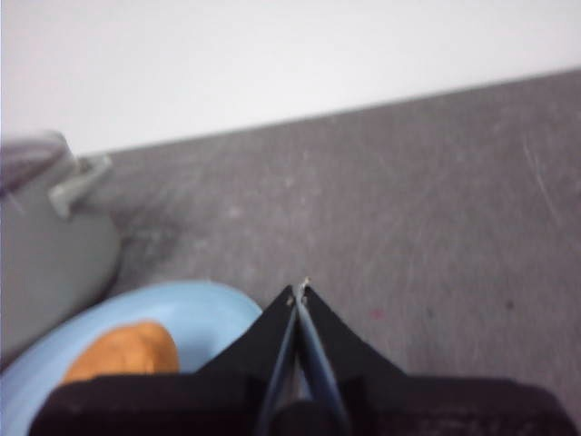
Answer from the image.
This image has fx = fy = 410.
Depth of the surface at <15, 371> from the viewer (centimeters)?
28.9
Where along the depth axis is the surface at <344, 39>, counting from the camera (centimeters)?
67.1
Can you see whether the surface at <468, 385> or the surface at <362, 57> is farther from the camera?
surface at <362, 57>
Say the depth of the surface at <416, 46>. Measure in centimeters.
66.8
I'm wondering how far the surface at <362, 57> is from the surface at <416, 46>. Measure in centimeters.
8.6
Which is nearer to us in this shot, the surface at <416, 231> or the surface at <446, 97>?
surface at <416, 231>
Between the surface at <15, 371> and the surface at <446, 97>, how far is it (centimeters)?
66.4
